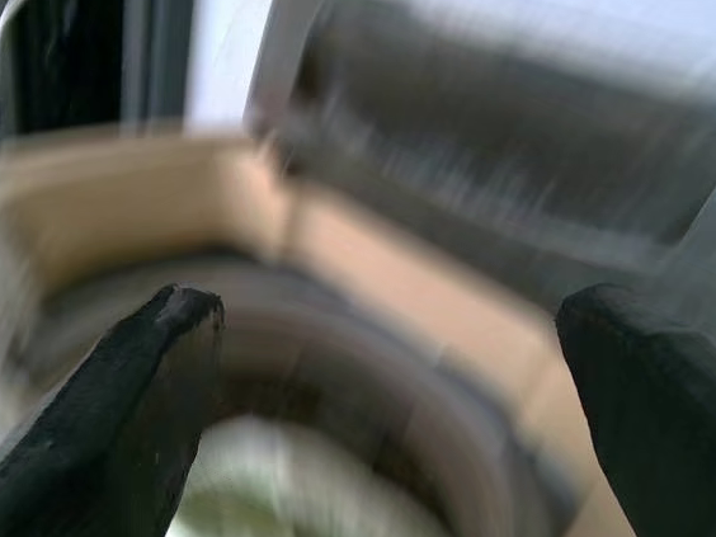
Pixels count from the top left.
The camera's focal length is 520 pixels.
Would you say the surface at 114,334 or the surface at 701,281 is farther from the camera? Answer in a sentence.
Ranking the surface at 114,334 and the surface at 701,281 by depth, the farther comes out as the surface at 701,281.
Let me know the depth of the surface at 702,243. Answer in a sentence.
From the lens, the surface at 702,243 is about 29.0 cm away.
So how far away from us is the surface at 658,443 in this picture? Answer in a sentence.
The depth at the surface at 658,443 is 7.0 cm.
